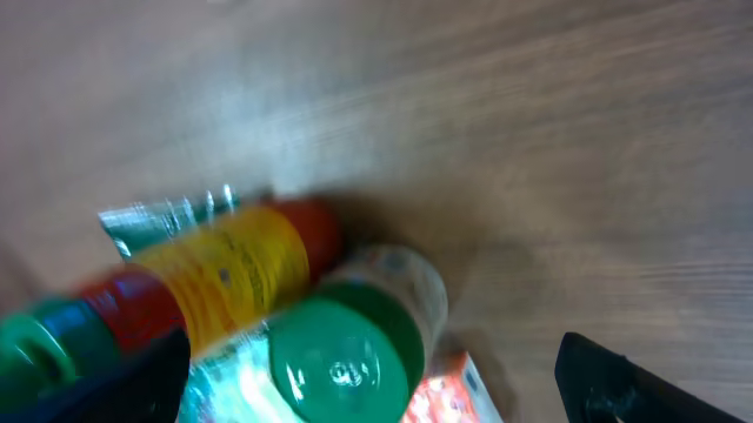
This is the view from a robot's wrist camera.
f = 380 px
Measured directly from the gripper's fingertips, is the green-lidded jar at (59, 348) more than 51 millimetres away? (yes/no)
Yes.
The green-lidded jar is the target. Does the green packet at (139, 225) need to go farther from the camera or closer to it to reach it? Answer with one word.
Closer.
Judging by the picture, is the gripper right of the green packet or left of it?
Right.
Which way in the image, up or down, should the robot move the green packet to put it at the green-lidded jar?
Down.
